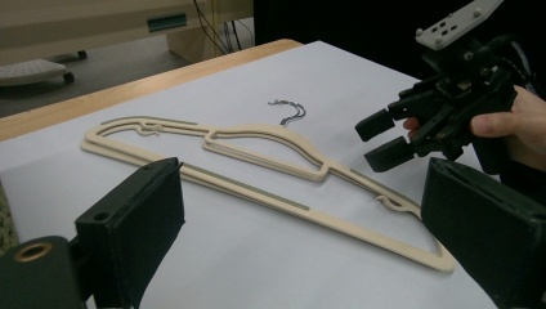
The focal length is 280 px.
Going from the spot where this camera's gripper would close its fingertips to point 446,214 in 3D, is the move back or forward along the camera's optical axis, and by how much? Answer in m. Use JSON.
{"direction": "back", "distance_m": 0.030}

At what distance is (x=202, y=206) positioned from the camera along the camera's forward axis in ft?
0.916

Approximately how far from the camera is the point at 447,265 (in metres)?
0.244

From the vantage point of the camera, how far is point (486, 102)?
0.229 meters

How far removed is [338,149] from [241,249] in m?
0.183

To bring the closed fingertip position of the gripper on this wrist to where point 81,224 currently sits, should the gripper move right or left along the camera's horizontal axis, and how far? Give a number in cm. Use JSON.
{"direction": "left", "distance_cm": 5.1}

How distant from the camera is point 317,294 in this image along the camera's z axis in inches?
8.74

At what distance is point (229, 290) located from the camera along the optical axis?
220 mm

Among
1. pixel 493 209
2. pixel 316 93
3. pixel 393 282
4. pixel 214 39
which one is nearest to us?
pixel 493 209

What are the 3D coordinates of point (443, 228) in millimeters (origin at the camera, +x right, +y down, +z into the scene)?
(52, 23, 85)

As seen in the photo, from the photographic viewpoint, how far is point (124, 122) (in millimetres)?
364

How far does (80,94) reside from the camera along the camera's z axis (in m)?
1.546

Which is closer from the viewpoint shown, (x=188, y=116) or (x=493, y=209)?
(x=493, y=209)

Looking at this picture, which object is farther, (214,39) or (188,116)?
(214,39)

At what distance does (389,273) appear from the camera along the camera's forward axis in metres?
0.239

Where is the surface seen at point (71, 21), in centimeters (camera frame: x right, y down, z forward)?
(-84.5, -55.8, 116.0)

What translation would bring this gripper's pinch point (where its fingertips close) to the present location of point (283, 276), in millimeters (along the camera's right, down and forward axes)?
(-1, 94, 118)

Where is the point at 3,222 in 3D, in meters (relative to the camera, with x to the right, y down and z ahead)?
(-0.223, 0.056, 0.229)

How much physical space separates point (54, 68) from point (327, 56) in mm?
1631

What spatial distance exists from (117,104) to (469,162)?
0.489 metres

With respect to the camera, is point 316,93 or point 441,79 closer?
point 441,79

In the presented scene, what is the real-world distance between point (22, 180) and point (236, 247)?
0.238 m

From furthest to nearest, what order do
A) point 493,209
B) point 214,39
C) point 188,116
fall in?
point 214,39
point 188,116
point 493,209

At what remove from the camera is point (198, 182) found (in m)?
0.300

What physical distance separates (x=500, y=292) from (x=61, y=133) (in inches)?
17.03

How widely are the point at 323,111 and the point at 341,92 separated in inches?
3.03

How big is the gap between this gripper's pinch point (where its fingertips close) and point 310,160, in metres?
0.228
